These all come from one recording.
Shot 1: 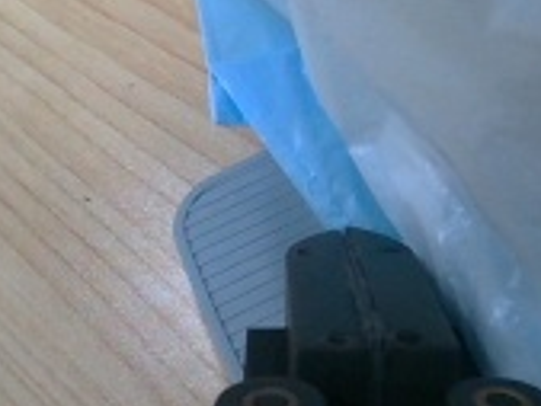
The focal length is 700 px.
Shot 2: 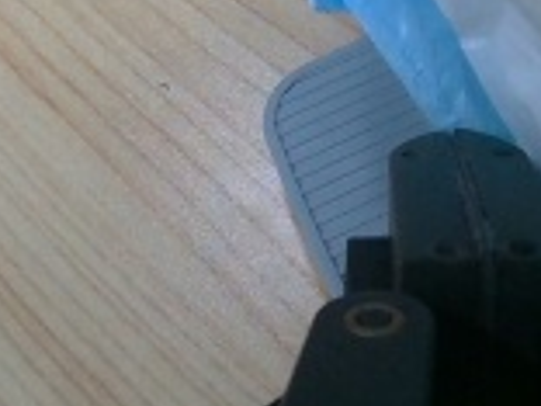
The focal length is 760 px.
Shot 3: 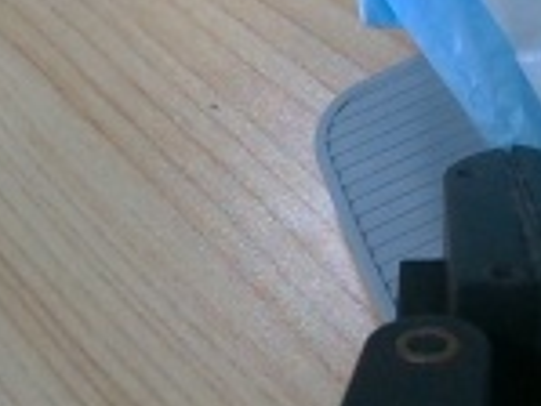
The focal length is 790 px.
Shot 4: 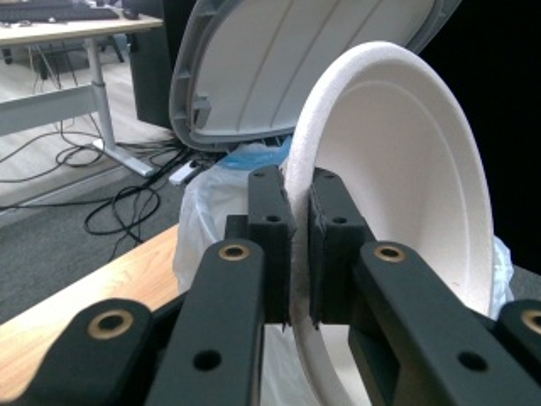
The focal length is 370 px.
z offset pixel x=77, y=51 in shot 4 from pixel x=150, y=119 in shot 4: 858mm
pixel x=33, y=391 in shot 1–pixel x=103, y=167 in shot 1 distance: 56mm
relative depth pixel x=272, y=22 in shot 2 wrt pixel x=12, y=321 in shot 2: 26mm
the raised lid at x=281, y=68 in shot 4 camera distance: 254mm
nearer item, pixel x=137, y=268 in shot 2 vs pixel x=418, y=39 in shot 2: Pixel x=418, y=39 in shot 2
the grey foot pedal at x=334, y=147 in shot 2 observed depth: 126mm
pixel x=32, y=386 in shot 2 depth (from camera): 128mm
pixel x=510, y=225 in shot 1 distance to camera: 87mm
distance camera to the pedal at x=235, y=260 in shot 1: 126mm
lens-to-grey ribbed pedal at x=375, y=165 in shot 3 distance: 120mm
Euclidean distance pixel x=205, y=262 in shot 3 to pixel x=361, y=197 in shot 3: 32mm
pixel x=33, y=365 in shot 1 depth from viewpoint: 130mm
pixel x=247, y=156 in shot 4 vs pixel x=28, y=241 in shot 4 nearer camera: Pixel x=247, y=156 in shot 4
